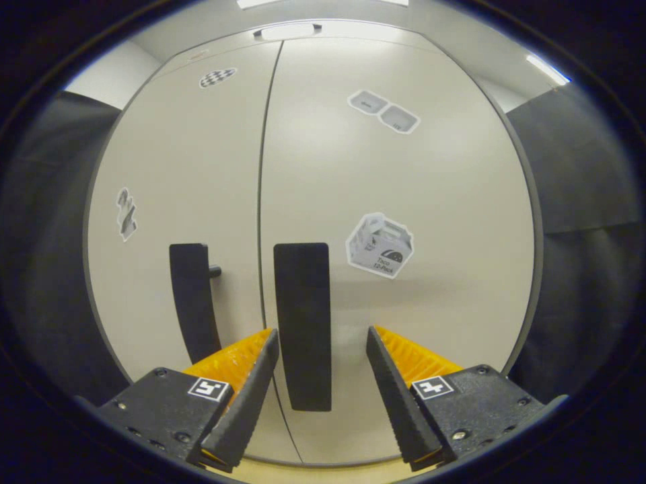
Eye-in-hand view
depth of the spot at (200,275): 11 cm
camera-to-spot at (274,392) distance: 15 cm
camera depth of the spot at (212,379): 7 cm
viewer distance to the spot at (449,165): 15 cm
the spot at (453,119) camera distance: 15 cm
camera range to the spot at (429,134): 15 cm
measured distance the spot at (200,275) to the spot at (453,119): 26 cm
